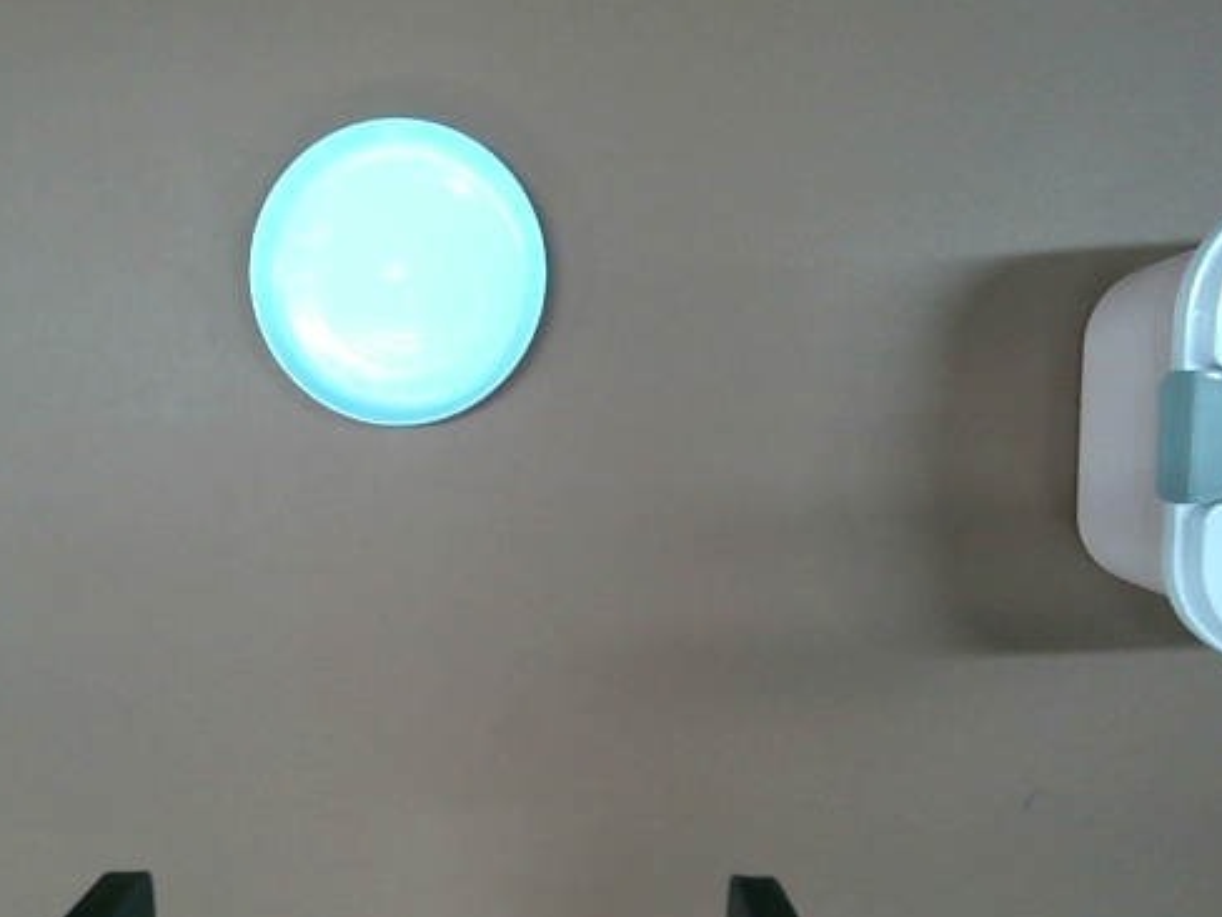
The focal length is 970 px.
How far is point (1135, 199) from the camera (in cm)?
59.4
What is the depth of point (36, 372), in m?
0.636
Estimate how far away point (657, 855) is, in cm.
67.3
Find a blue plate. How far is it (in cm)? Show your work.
Location: (396, 259)
Edge pixels: (398, 119), (398, 424)
Size in the image = 424 - 119 = 305 px
True size ~ 18.5 cm
Distance = focal length * true size / size in the image = 970 * 18.5 / 305 = 58.8 cm
